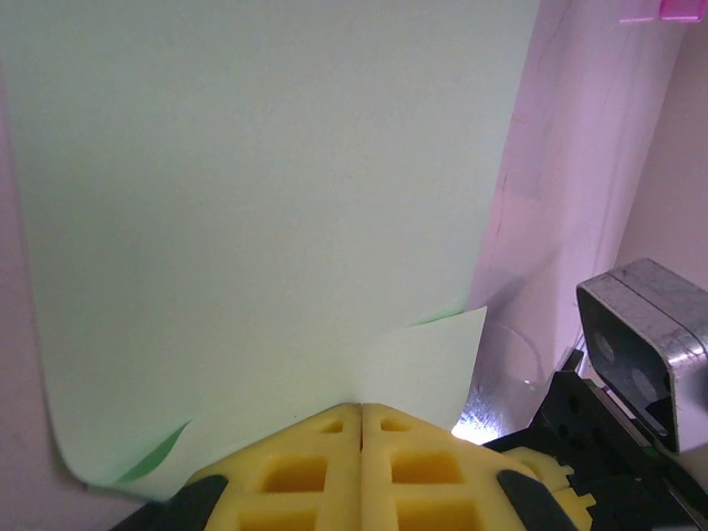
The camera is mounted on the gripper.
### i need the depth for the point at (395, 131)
3.1 in

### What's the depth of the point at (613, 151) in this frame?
11.4 in

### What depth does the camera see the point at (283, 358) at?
2.8 in

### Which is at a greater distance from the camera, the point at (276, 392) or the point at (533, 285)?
The point at (533, 285)

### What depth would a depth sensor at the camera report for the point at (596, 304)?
5.1 in

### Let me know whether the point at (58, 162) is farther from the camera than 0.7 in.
Yep

